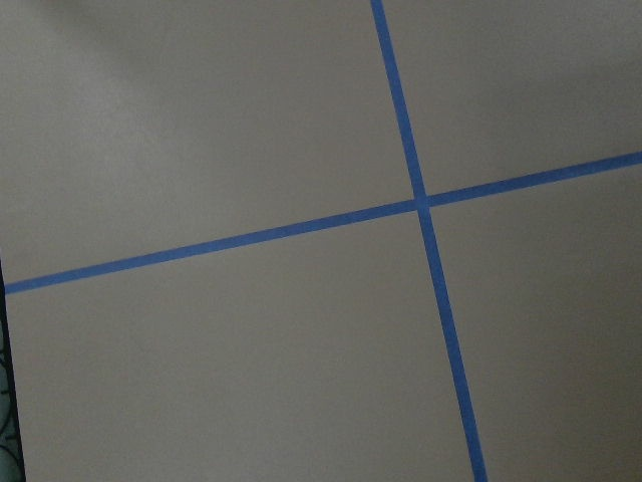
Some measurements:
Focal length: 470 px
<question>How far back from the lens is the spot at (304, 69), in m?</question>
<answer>0.417 meters</answer>
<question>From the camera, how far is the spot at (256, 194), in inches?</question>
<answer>16.2 inches</answer>
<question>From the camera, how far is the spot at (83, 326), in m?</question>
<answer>0.424 meters</answer>
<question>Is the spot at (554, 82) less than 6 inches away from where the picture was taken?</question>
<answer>No</answer>
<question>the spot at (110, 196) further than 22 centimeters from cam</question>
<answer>Yes</answer>
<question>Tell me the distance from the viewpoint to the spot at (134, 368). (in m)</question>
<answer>0.414 meters</answer>
